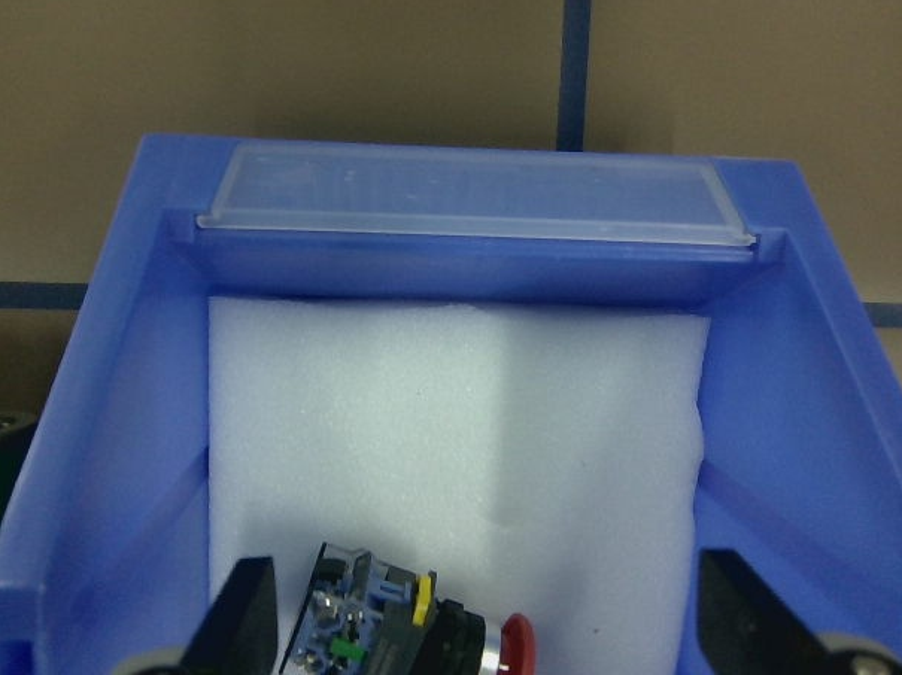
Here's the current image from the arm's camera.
From the tips of the fingers, how far is it to the foam-lined bin at x=97, y=571? In centimeters, please. Reply in plain English. Answer: That's about 8.6 centimetres.
